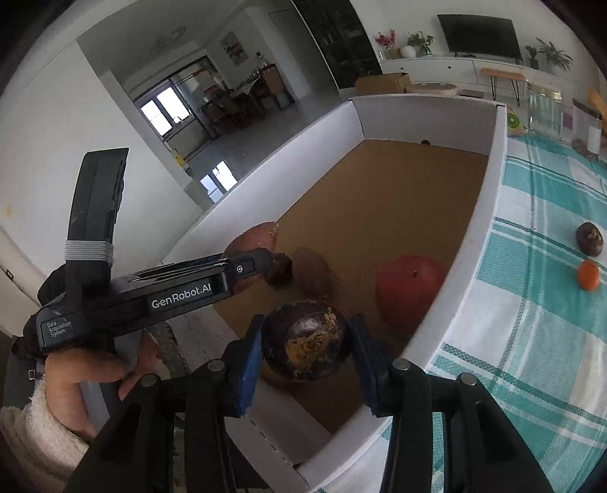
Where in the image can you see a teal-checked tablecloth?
(531, 302)

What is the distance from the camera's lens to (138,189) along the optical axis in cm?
147.7

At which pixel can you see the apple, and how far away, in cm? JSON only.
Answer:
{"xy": [411, 288], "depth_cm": 16.3}

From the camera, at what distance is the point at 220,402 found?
61mm

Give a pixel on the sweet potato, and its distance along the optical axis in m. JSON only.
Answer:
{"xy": [252, 241], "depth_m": 0.192}

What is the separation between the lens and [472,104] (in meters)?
0.23

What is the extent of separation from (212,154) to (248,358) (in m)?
4.22

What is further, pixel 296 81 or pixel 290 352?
pixel 296 81

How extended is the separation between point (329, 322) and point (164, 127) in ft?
18.68

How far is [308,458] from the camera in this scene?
0.10m

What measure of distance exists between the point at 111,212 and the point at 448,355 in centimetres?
26.0

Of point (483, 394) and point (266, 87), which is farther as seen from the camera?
point (266, 87)

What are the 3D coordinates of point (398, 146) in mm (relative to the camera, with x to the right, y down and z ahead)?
(173, -216, 380)

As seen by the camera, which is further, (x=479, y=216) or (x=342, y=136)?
(x=342, y=136)

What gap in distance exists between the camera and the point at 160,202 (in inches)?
65.66

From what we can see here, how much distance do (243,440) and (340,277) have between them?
0.20 metres

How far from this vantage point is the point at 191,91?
3728 millimetres

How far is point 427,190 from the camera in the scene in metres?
0.29

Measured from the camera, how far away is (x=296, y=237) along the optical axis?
0.34 m

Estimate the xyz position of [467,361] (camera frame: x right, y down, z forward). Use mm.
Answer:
(140, 88, 155)

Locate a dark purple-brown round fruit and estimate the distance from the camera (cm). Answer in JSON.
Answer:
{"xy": [305, 341], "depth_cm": 10.0}
